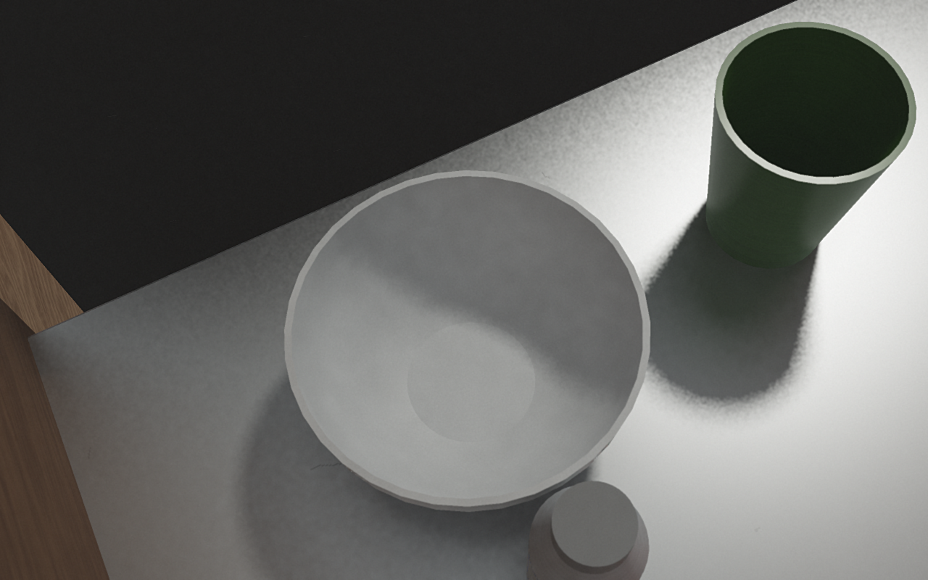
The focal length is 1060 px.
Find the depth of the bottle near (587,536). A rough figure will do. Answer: 37 cm.
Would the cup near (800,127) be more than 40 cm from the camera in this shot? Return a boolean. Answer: True
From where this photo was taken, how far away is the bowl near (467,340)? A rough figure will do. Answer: 51 cm.
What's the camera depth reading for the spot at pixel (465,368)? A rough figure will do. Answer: 50 cm.
